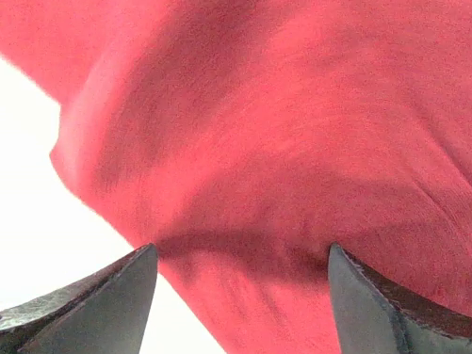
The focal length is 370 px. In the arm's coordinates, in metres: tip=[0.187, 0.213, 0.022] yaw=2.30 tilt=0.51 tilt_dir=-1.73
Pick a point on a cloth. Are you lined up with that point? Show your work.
Cloth: at (250, 126)
Spot straight below the gripper: (247, 245)
Offset right in the picture ≈ 0.001 m
Offset up in the picture ≈ 0.050 m
Picture right, in the arm's axes = (cos(yaw), sin(yaw)) = (cos(2.30), sin(2.30)) = (-0.666, 0.746)
Picture up, in the arm's axes = (-sin(yaw), cos(yaw)) = (-0.746, -0.666)
Move = offset right * picture right + offset up * picture up = 0.001 * (-0.666, 0.746) + 0.050 * (-0.746, -0.666) = (-0.038, -0.033) m
Goal = tip + move = (0.187, 0.213) + (-0.038, -0.033) = (0.149, 0.180) m
Length of the move = sqrt((-0.038)^2 + (-0.033)^2) = 0.050 m
Lined up (within 0.02 m)? 0.050 >= 0.02, so no
